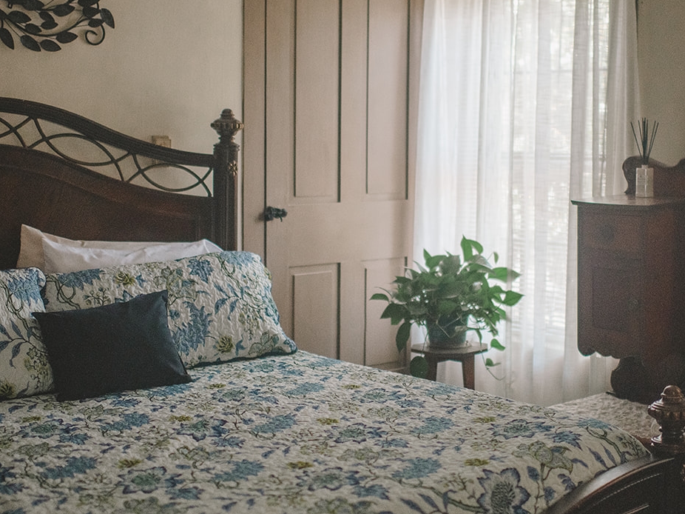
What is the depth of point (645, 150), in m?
3.652
